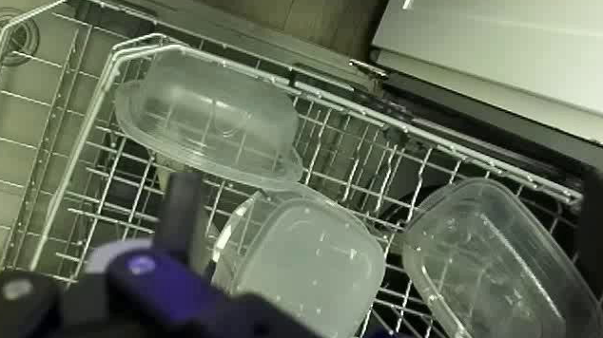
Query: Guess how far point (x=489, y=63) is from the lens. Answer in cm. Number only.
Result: 90.8
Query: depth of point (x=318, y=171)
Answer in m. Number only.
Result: 0.752
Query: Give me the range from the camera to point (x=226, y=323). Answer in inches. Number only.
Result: 3.7
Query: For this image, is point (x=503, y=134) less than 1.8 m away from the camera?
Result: yes
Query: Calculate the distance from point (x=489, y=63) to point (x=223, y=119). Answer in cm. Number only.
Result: 46.2
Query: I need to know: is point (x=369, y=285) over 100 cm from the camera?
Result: no
